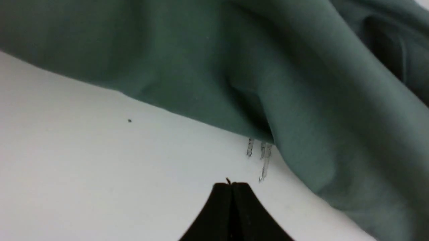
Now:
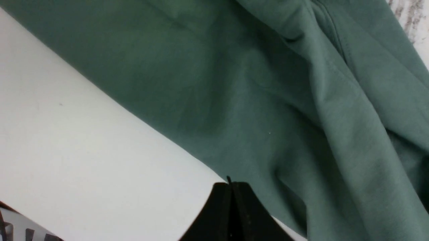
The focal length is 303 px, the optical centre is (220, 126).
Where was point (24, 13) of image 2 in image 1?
out of view
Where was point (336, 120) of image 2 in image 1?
hidden
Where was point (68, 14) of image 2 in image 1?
out of view
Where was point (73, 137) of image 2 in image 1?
out of view
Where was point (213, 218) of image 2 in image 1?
on the gripper
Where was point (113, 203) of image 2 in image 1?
out of view
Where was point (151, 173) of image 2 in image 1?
out of view
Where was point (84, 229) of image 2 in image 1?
out of view
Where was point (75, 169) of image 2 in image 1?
out of view
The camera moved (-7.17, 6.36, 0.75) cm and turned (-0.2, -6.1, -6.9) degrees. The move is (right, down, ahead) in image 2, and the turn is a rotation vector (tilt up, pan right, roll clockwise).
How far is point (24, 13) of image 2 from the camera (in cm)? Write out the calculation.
Same point in image 1: out of view, so can't triangulate
Estimated depth ≈ 29.4 cm
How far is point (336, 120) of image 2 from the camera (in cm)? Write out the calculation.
Same point in image 1: hidden, so can't triangulate
Estimated depth ≈ 20.6 cm
